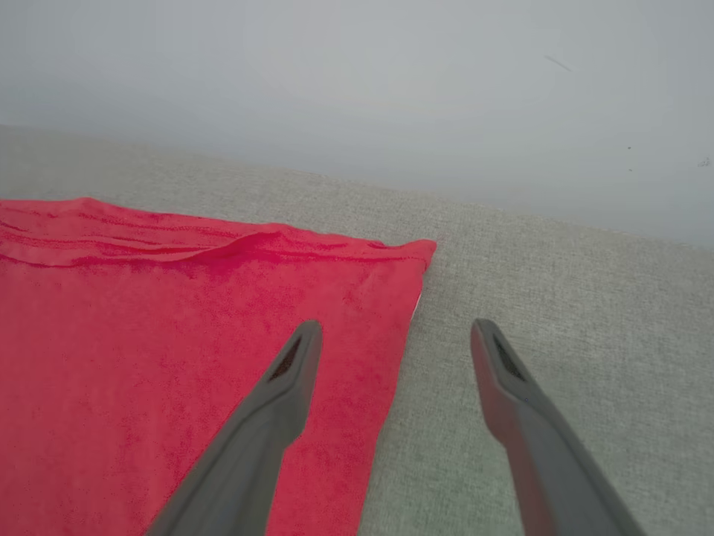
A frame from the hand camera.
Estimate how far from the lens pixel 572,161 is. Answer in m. 0.338 meters
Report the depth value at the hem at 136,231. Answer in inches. 11.3 inches
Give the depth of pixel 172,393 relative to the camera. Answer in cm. 21.7 centimeters
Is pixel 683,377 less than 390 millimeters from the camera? yes
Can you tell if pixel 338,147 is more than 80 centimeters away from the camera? no
